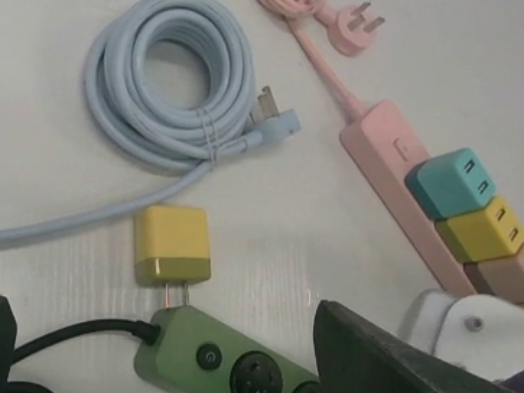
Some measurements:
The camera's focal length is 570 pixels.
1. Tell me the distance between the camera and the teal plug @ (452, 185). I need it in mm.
392
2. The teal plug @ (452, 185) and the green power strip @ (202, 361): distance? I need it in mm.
219
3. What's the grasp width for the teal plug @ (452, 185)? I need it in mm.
49
